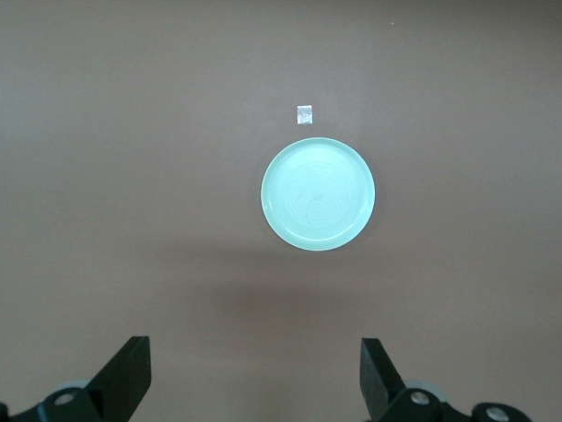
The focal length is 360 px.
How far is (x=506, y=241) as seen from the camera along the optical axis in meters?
0.598

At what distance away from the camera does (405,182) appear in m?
0.592

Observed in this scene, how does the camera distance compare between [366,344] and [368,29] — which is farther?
[368,29]

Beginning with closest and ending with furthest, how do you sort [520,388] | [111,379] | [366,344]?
[111,379] → [366,344] → [520,388]

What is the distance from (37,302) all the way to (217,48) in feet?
1.797

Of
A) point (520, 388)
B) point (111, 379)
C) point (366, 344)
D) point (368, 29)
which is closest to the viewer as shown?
point (111, 379)

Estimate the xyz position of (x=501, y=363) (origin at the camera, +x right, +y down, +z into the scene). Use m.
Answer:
(0.389, 0.269, 0.625)

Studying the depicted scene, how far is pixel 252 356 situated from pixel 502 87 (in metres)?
0.614

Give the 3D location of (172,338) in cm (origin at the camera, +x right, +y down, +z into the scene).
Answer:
(-19.4, 22.9, 63.6)

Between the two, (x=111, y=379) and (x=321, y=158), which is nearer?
(x=111, y=379)

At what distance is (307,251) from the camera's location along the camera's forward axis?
61.0cm

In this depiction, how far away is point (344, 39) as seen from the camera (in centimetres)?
56.7

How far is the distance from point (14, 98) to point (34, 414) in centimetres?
66.5

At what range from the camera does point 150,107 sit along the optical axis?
588mm

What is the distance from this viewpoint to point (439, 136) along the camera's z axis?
22.89 inches

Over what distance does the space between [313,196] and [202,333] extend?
31.2cm

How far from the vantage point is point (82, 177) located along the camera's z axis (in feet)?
1.986

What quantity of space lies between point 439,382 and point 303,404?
0.246 metres

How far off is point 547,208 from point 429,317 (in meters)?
0.265

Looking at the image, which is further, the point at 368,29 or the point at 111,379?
the point at 368,29

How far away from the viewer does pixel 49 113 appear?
594 mm

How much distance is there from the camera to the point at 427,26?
22.09 inches

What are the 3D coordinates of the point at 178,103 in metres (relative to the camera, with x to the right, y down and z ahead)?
(-0.169, -0.177, 0.586)
